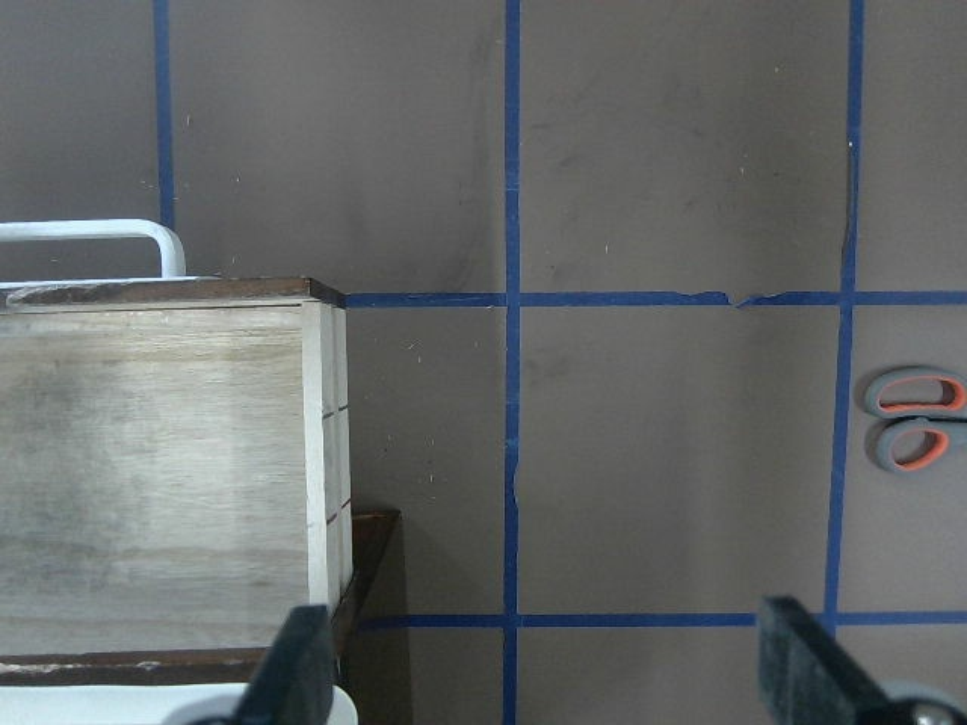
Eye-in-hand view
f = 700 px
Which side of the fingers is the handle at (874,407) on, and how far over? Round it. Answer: Estimate: 10 in right.
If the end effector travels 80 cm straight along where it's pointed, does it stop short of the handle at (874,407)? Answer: No
